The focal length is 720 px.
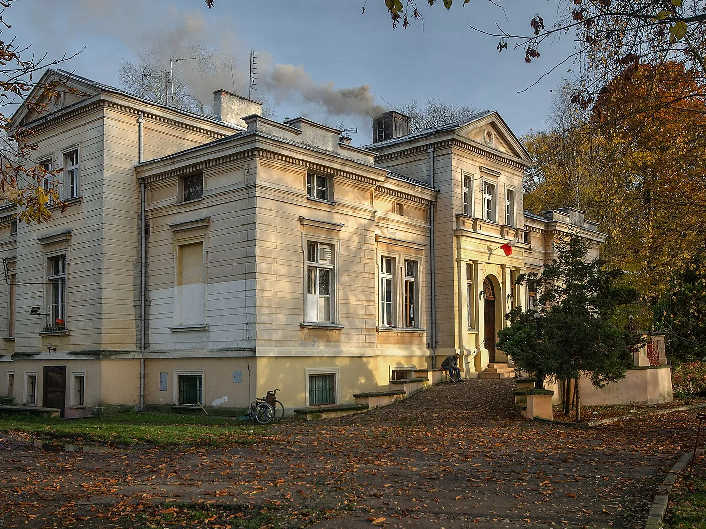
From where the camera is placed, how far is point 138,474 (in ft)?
37.1

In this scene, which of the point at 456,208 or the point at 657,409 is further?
the point at 456,208

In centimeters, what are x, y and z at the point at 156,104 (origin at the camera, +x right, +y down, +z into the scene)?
(-643, -522, 2351)

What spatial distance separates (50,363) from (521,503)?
18.8m

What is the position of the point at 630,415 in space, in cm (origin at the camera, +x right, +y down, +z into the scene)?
(721, 394, 1864)

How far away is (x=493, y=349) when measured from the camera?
1122 inches

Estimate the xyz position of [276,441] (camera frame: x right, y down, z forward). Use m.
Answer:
(-1.61, 3.75, 15.11)

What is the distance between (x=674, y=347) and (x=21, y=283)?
79.9 feet

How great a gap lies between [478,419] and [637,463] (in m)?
6.21

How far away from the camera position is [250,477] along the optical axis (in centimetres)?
1089

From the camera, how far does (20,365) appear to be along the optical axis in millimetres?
24811

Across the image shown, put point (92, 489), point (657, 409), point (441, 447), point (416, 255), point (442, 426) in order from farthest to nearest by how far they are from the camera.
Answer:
point (416, 255)
point (657, 409)
point (442, 426)
point (441, 447)
point (92, 489)

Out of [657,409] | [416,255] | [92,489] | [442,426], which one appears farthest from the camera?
[416,255]

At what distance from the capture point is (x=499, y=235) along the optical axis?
28569 mm

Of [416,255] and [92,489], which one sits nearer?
[92,489]

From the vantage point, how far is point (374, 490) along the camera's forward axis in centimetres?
974

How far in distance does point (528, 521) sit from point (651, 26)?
19.4 ft

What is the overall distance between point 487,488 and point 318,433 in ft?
23.2

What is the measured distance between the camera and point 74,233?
2313 cm

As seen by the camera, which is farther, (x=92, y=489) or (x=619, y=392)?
(x=619, y=392)

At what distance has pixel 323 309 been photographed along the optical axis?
22.1 meters

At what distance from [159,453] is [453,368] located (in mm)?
13390

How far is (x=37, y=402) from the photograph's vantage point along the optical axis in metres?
23.4
